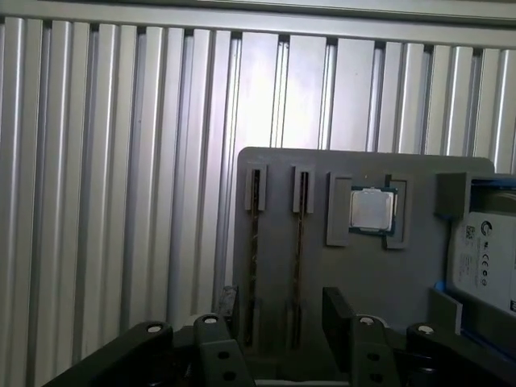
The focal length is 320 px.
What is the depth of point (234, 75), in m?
0.26
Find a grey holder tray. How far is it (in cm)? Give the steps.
Position in the image: (385, 274)
Endpoints: (234, 261), (445, 271)
Apparent size = √((445 - 234)² + (271 - 261)²) = 211 px
True size ≈ 17.0 cm
Depth = focal length · true size / apparent size = 320 · 17.0 / 211 = 25.8 cm
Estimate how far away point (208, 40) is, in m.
0.26
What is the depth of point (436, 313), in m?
0.24
